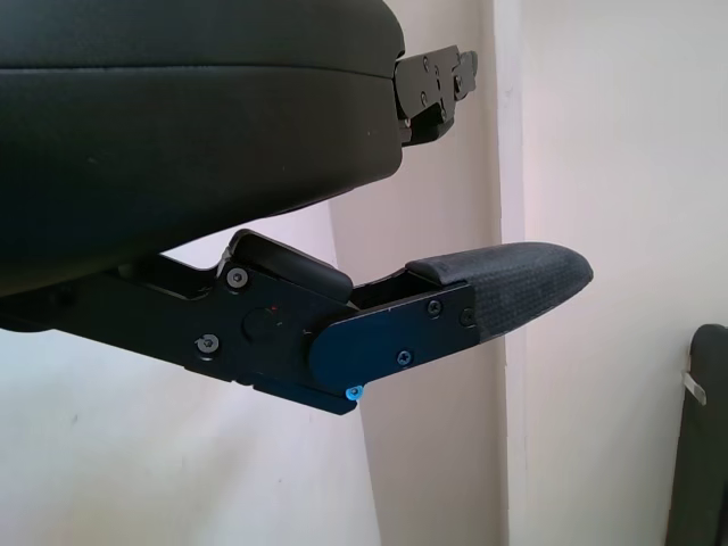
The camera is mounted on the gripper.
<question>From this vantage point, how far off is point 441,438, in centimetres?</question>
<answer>The z-distance from the camera to point 441,438 is 78 cm.</answer>
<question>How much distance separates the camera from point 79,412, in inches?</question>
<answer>Looking through the camera, point 79,412 is about 7 in away.</answer>
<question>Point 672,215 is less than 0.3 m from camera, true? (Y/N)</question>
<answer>N</answer>
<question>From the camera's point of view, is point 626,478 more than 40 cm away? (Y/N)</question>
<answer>Y</answer>
